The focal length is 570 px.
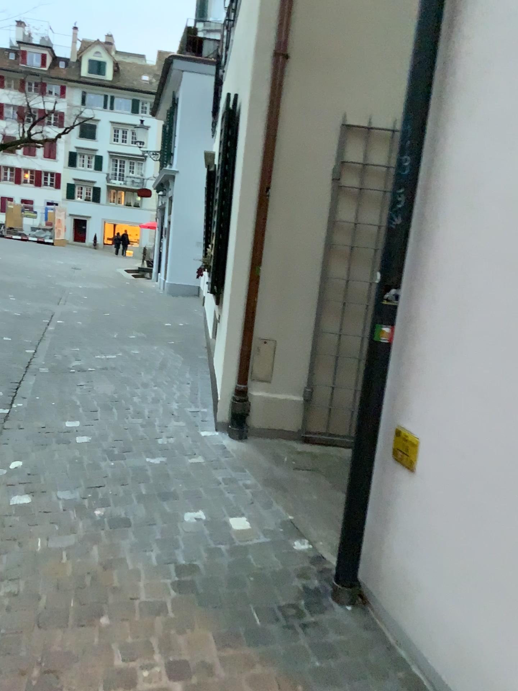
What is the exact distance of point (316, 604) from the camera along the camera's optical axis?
213 centimetres

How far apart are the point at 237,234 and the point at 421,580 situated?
2.50 m

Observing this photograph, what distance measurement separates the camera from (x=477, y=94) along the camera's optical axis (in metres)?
1.74

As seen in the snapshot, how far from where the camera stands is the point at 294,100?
3.64 metres

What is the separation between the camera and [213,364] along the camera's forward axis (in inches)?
159

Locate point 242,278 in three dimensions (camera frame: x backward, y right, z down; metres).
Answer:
(-3.79, -0.10, -0.40)

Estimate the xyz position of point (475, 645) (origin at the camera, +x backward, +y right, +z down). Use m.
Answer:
(-1.61, 0.61, 0.87)

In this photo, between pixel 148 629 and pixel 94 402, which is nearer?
pixel 148 629

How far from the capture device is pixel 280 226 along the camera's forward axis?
12.4ft

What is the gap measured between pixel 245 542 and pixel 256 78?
2.74 m

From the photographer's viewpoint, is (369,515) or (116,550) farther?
(116,550)

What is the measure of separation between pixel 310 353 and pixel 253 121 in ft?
5.10

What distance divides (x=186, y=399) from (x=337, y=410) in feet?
4.25

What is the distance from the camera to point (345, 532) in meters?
2.15

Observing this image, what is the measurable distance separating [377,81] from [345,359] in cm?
180

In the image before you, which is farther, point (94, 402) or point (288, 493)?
point (94, 402)

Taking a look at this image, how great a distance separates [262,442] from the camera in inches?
153

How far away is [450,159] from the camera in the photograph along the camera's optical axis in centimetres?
185

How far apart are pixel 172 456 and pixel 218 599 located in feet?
4.65

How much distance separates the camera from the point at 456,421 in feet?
5.74

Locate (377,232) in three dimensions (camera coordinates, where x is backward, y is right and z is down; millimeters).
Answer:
(-3709, 777, -686)

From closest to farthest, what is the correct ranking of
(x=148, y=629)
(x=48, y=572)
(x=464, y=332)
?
1. (x=464, y=332)
2. (x=148, y=629)
3. (x=48, y=572)

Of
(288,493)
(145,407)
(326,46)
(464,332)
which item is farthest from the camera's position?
(145,407)
